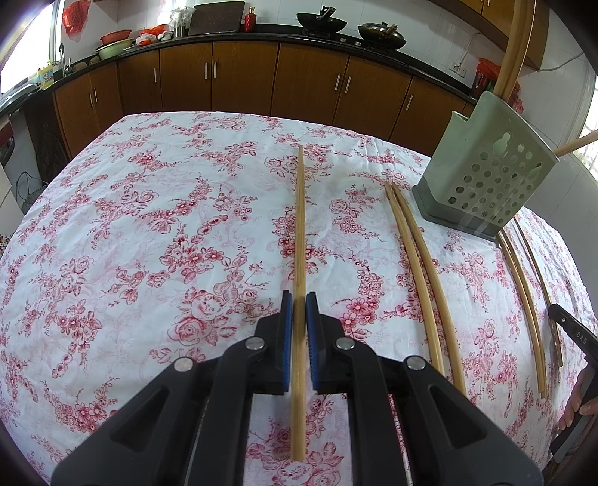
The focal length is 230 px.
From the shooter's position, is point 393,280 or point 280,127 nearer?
point 393,280

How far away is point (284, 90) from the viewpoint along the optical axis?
3.594 feet

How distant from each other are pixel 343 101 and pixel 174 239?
1.323 m

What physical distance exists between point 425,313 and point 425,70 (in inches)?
79.50

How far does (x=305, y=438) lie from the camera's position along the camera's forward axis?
8.4 cm

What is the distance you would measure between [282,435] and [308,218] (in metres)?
0.147

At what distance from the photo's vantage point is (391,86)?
3.284ft

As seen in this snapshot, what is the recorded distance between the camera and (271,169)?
0.210m

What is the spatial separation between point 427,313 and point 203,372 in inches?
5.58

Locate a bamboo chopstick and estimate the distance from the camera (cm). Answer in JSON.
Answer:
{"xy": [300, 224], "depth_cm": 16.7}

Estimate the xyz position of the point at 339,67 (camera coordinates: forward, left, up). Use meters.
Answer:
(0.961, -0.229, 0.958)

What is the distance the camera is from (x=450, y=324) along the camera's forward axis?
0.430 feet

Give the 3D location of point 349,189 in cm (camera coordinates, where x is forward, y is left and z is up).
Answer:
(21.1, -4.9, 5.2)

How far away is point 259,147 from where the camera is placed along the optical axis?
0.770ft

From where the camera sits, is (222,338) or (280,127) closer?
(222,338)

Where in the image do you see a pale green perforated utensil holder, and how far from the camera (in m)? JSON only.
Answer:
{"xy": [486, 164], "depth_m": 0.145}

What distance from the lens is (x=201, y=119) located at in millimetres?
269

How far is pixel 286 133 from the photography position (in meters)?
0.266

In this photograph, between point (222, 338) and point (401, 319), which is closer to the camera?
point (222, 338)
